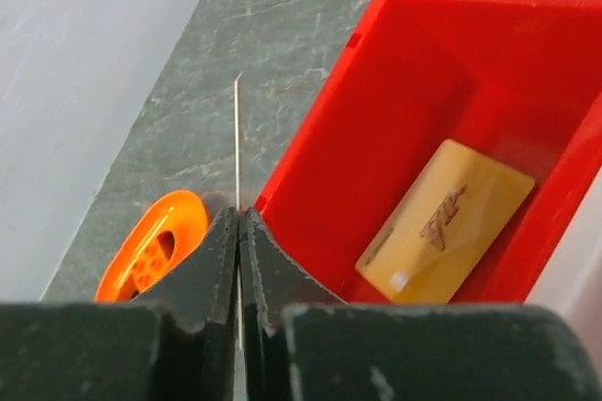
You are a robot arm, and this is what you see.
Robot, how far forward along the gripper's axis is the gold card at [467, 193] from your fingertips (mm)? 57mm.
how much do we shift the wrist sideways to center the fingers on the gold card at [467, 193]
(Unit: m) 0.111m right.
